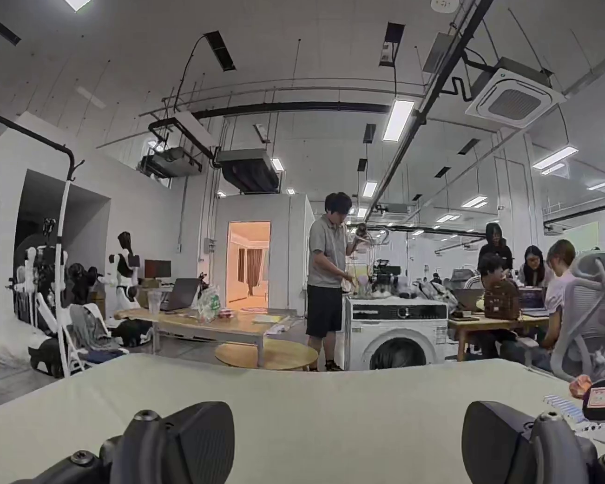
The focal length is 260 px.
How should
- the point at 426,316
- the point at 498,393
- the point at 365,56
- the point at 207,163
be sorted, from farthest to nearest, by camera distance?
the point at 207,163 > the point at 365,56 > the point at 426,316 > the point at 498,393

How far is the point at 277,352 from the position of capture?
1860mm

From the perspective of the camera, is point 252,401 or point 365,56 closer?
point 252,401

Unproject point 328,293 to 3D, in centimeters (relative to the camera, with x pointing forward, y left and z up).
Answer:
(221.5, -22.0, -44.0)

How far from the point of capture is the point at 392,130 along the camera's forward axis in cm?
394.9

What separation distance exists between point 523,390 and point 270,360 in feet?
4.888

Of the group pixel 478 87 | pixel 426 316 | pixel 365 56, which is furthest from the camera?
pixel 365 56

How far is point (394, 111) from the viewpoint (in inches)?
135.71

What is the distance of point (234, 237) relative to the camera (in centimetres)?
667.3

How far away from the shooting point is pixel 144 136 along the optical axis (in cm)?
556.0

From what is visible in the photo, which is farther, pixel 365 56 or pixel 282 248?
pixel 282 248

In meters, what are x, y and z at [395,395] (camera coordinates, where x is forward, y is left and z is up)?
(0.776, -0.316, -0.533)

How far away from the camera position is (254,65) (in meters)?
4.770

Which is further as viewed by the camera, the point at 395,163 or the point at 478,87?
the point at 395,163

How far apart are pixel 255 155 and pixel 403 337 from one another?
4804mm

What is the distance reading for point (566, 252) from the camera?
1059 millimetres

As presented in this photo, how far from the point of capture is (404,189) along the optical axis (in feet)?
28.692

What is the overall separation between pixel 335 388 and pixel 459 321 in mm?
928

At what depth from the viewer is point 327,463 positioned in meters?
0.424

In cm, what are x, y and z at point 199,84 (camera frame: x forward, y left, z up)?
(525.4, 246.2, 364.8)

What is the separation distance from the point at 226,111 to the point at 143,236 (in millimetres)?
2954

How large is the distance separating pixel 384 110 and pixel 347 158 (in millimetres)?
4200

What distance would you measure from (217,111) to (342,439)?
466.2cm
